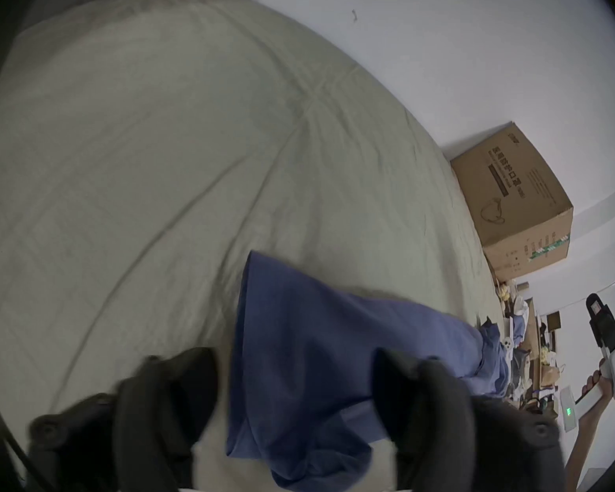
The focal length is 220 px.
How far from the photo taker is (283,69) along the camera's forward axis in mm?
268

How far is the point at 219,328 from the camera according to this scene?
0.11 meters

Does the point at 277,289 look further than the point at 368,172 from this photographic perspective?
No

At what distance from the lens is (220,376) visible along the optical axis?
10.2cm

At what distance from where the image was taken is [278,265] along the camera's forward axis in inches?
5.50

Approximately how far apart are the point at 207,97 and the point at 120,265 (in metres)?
0.16

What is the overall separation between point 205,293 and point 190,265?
0.02 metres

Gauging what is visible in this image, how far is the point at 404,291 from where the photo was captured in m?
0.23

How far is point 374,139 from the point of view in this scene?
348mm

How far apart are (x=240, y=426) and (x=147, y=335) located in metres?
0.07

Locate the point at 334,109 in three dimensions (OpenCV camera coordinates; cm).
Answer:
(4.4, -21.1, 30.3)

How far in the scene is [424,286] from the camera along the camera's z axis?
27.0 centimetres

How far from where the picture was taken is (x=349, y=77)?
47.5cm

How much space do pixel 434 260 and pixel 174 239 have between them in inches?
13.81

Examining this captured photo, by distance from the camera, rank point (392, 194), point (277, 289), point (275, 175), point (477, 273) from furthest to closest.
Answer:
point (477, 273) > point (392, 194) > point (275, 175) > point (277, 289)

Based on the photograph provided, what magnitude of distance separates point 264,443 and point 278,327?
75mm

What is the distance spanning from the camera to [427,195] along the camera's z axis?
1.388 ft

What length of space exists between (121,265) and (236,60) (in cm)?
27.7

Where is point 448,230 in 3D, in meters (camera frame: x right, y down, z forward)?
(0.319, -0.036, 0.442)

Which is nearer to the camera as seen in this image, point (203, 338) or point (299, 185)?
point (203, 338)

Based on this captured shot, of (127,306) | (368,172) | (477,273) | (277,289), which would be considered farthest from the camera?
(477,273)

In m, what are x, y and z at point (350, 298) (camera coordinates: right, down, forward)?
(0.033, 0.040, 0.165)

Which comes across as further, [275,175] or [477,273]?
[477,273]
